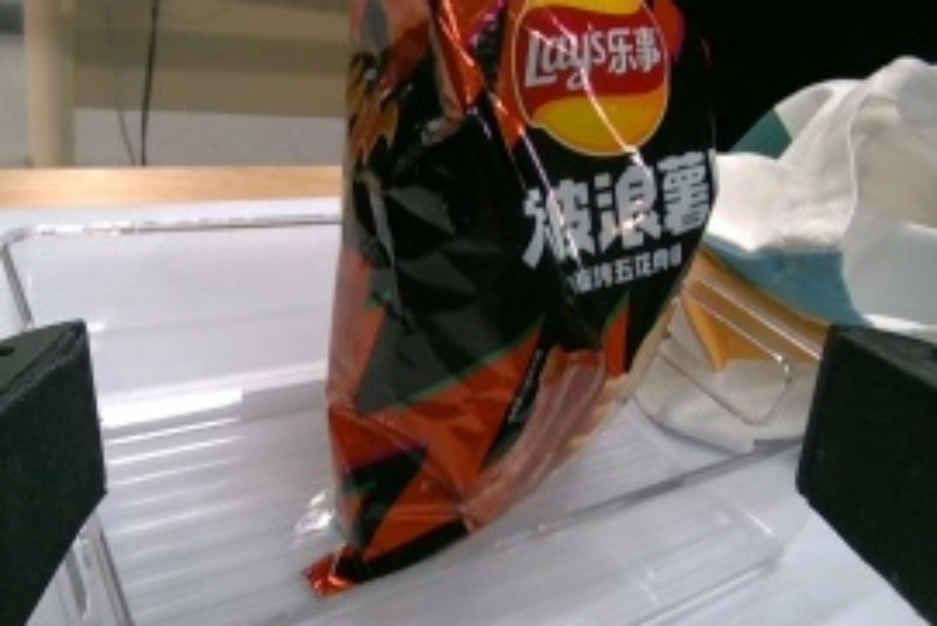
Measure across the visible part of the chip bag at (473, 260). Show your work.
Real span ≈ 10.6 cm
Edge pixels: (341, 252), (687, 273)
Span in the image = √((687 − 341)² + (273 − 252)²) = 347 px
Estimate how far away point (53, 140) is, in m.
1.588
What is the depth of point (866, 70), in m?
1.275
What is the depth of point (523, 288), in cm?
19.2
